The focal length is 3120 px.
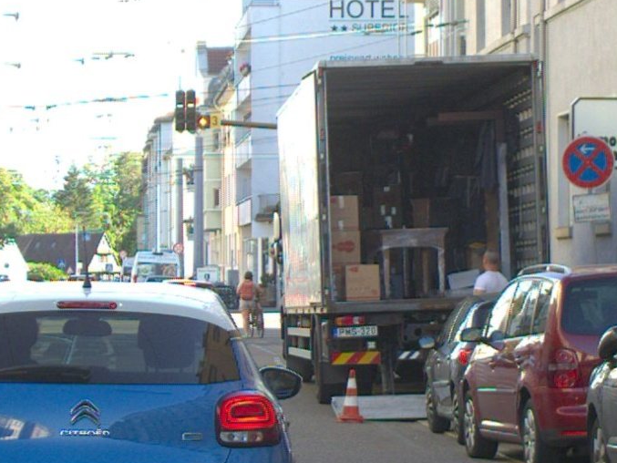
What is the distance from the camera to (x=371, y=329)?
36.2 m

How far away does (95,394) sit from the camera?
39.0ft

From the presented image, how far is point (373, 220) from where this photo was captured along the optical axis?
36.8 metres

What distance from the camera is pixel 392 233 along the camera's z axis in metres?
43.6

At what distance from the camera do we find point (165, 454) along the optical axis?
11.8 m
